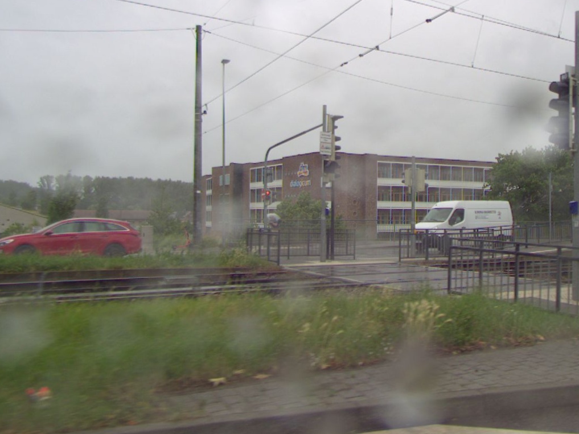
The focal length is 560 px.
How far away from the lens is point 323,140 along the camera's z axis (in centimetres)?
1657

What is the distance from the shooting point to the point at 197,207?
105 feet

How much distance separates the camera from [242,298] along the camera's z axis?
6418 mm

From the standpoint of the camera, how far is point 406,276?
8285 mm

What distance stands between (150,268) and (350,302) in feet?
24.7

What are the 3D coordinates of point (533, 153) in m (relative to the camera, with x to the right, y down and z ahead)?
(20.40, -5.14, 45.18)

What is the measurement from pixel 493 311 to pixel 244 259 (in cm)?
899

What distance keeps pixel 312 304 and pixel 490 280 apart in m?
2.78

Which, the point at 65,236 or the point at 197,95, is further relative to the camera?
the point at 197,95

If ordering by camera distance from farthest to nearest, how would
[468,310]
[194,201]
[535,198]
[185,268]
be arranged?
1. [535,198]
2. [194,201]
3. [185,268]
4. [468,310]

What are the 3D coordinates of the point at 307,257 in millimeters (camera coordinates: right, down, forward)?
(531, 1107, 15809)

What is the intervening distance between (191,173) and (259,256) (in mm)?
17939

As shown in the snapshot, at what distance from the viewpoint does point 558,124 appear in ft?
28.6

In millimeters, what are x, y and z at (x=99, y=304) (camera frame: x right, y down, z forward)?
(-1999, 895, 6192)

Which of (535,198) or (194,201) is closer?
(194,201)

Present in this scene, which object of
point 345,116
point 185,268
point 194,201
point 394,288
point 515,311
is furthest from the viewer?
point 194,201

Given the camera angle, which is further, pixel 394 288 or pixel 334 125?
pixel 334 125

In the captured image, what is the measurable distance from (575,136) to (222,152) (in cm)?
2512

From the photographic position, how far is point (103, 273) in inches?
475

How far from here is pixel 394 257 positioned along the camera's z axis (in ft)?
53.3

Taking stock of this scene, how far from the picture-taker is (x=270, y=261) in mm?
14093

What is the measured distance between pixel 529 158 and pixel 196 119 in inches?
1082

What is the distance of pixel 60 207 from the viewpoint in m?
39.2
